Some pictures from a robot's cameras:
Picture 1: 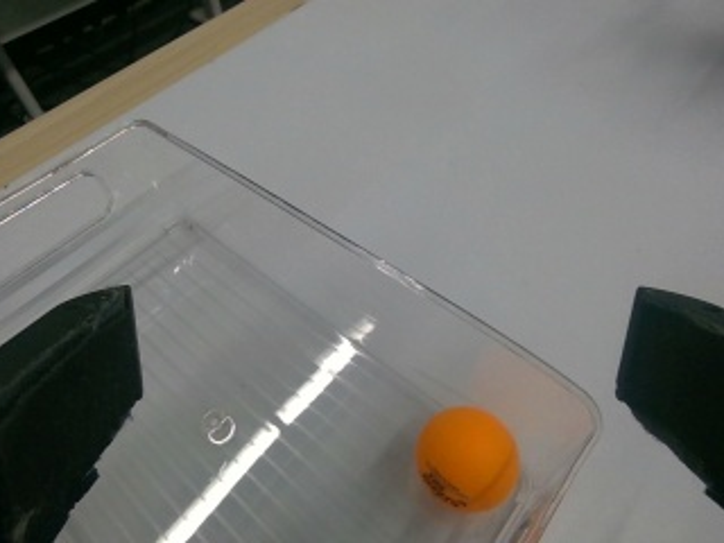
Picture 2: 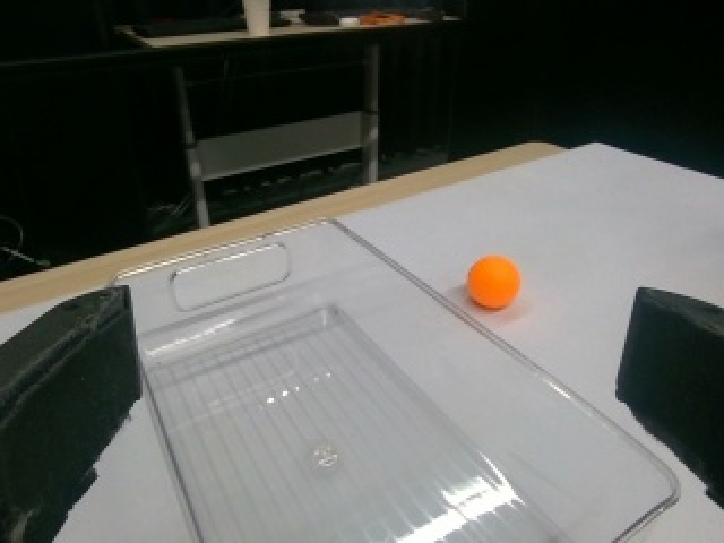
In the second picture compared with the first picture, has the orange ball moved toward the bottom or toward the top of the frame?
toward the top
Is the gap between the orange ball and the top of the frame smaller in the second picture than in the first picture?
yes
